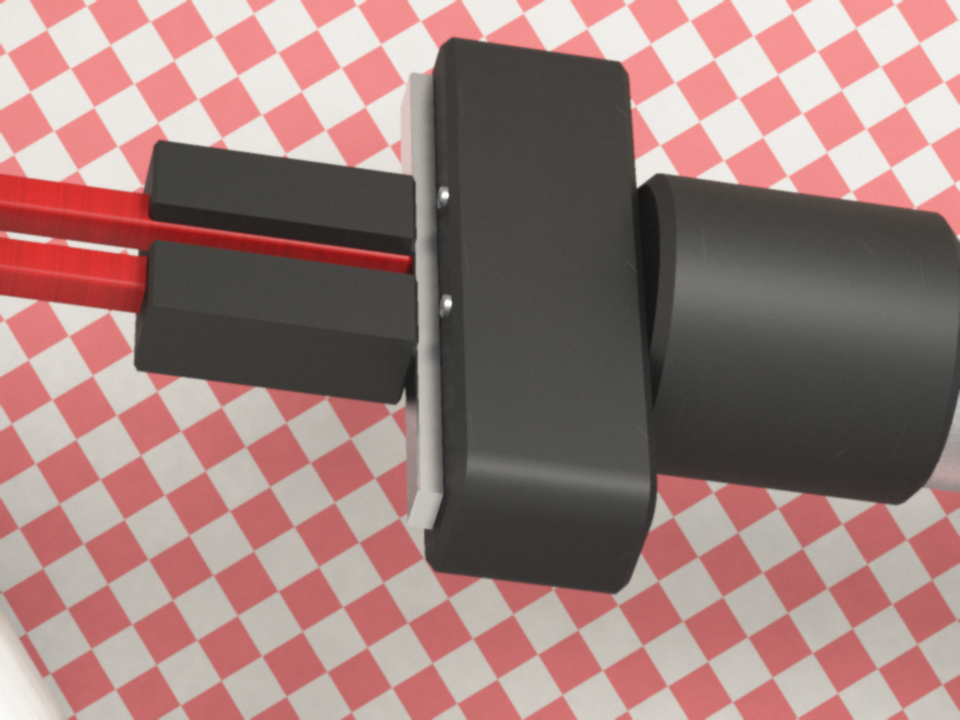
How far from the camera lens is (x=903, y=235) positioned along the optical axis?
3.252ft

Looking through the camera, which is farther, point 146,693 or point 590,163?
point 146,693

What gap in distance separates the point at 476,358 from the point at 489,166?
0.199 feet

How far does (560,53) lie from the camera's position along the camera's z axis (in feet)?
3.390

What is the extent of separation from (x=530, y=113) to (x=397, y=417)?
0.131 metres

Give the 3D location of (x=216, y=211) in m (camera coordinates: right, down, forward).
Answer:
(-0.059, -0.033, 0.982)

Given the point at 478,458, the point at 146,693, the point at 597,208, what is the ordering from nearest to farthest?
the point at 478,458, the point at 597,208, the point at 146,693

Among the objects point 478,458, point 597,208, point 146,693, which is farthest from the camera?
point 146,693

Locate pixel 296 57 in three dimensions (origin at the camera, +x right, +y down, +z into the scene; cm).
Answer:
(-4.7, -7.8, 113.3)

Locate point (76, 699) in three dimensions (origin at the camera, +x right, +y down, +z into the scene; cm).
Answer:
(-10.1, 8.5, 110.7)

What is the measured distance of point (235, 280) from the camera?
968 mm

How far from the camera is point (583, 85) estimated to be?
1.025 metres

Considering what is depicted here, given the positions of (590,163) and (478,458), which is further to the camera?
(590,163)

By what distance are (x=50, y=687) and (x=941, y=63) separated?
0.914 feet

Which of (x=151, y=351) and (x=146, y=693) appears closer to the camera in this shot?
(x=151, y=351)

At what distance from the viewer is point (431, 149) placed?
1017 millimetres

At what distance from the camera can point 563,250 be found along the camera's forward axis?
987mm

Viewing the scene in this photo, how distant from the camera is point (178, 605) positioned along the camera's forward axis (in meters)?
1.111

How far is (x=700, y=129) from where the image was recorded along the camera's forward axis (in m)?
1.133

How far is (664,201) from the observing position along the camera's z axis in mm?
985

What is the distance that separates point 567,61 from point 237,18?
13.4cm

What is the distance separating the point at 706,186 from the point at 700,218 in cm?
1.5

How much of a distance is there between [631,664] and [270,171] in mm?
188
